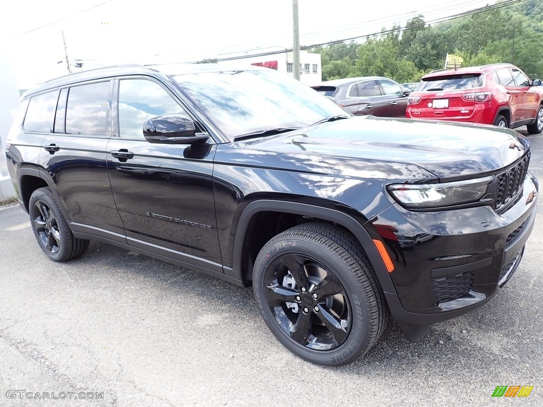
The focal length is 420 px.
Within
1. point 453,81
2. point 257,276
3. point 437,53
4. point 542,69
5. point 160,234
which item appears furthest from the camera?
point 437,53

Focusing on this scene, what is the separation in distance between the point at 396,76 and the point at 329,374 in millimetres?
57337

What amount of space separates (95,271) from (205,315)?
1603 millimetres

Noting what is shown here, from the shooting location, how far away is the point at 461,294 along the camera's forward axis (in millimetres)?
2123

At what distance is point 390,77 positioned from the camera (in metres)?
53.0

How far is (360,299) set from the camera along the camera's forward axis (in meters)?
2.18

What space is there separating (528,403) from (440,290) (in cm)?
70

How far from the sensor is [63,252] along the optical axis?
14.0ft

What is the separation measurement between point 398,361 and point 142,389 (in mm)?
1480

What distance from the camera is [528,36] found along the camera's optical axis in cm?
5638

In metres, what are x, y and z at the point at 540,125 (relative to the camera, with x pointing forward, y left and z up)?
(10.45, -6.63, 1.92)

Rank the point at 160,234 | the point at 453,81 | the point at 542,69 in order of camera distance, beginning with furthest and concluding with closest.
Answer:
the point at 542,69 > the point at 453,81 > the point at 160,234

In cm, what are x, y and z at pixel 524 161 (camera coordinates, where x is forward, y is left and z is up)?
(257, -153, 25)

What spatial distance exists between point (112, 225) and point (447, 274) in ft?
8.82

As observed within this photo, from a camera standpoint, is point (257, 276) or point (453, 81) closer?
point (257, 276)

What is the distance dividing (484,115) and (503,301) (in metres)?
5.88

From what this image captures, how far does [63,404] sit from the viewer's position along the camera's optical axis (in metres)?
2.34

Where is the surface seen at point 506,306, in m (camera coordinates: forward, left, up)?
(2.91, -1.62, -0.71)

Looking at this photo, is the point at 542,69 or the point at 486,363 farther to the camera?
the point at 542,69

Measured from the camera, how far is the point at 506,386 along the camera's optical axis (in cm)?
220

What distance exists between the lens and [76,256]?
4.41 meters

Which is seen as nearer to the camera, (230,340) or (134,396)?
(134,396)

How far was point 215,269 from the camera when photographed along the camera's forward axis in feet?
9.48
